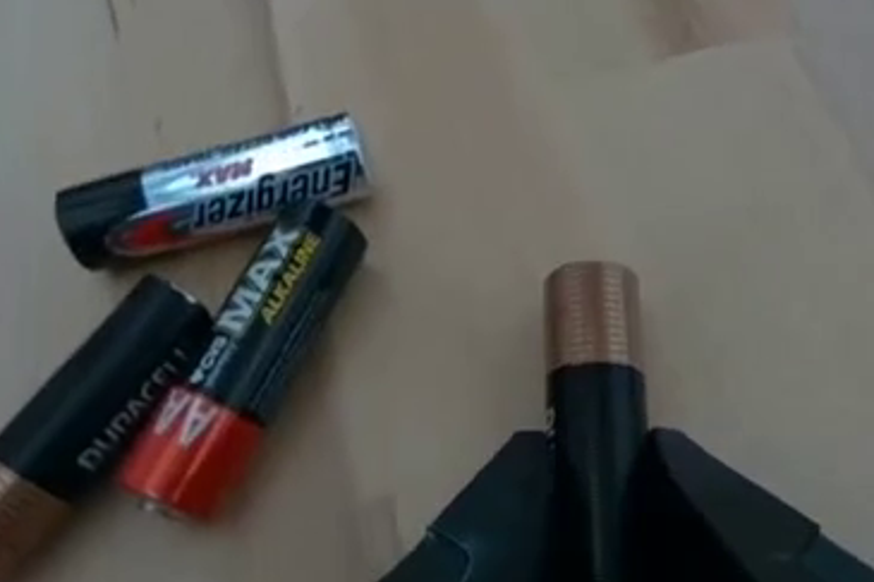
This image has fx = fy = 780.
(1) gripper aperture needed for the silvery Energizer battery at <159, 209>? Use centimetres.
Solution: 1.1 centimetres
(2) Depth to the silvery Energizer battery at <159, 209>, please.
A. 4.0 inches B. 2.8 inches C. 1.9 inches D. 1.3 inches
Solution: A
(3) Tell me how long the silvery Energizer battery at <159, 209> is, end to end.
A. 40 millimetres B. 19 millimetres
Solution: A
